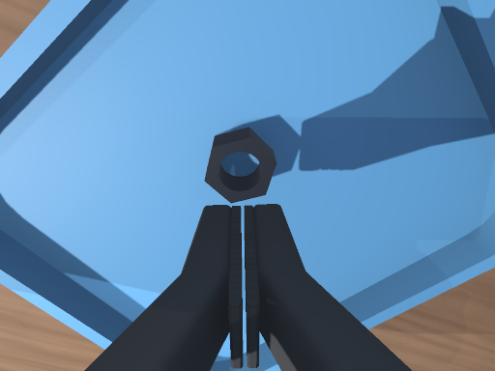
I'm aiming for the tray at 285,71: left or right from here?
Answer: Right.
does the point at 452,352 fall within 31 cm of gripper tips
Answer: Yes.
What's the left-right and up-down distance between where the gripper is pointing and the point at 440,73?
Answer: Right: 6 cm and up: 3 cm.
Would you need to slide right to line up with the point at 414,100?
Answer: Yes.
